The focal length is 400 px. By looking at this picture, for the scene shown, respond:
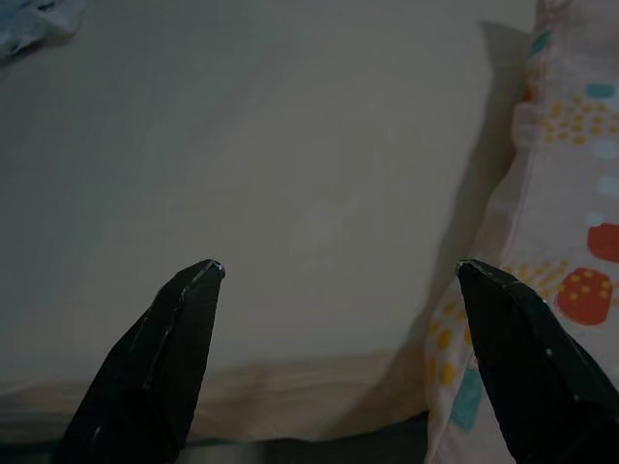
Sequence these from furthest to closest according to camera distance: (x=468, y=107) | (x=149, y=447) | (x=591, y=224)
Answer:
(x=468, y=107) → (x=591, y=224) → (x=149, y=447)

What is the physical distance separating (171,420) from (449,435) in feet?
0.74

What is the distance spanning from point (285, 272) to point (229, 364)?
100 mm

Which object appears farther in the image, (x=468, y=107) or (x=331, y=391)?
(x=468, y=107)

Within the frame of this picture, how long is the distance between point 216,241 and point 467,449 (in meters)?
0.29

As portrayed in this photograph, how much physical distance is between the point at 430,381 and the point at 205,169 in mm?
346

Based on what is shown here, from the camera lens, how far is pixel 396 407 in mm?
376

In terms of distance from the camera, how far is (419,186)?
433mm

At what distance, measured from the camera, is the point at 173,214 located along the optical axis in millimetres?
448

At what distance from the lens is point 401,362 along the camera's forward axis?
13.34 inches

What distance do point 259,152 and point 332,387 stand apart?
0.931 feet

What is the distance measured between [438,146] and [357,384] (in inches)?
11.17

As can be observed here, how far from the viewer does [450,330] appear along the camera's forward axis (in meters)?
0.28

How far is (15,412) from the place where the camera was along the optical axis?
388mm

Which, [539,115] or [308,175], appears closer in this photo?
[539,115]

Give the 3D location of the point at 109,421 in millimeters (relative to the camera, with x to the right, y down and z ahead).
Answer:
(-31, 30, 61)

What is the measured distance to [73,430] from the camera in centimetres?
6.0

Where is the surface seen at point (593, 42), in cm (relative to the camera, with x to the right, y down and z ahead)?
(27.3, -18.3, 38.4)

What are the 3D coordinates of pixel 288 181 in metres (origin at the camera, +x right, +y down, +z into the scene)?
(-0.026, -0.057, 0.456)

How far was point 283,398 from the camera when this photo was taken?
1.231 ft

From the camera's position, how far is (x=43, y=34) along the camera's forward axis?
722mm

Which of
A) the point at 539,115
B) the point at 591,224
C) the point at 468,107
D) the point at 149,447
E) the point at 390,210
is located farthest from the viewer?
the point at 468,107
